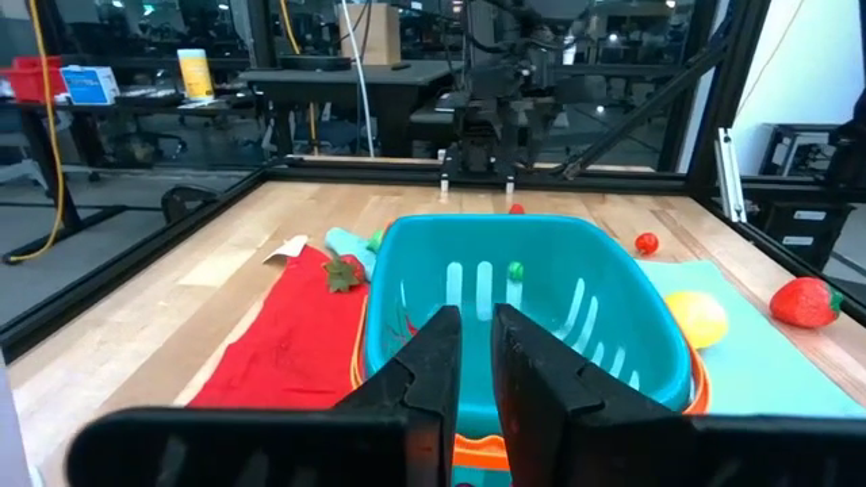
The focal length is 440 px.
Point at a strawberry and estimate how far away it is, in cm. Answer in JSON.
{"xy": [804, 303], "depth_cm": 37.4}
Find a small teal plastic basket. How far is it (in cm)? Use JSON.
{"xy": [585, 291], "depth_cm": 33.5}
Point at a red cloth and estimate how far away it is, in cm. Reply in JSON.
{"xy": [284, 365], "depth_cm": 32.3}
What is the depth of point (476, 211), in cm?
62.8
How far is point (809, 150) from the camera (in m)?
2.948
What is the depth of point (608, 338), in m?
0.292
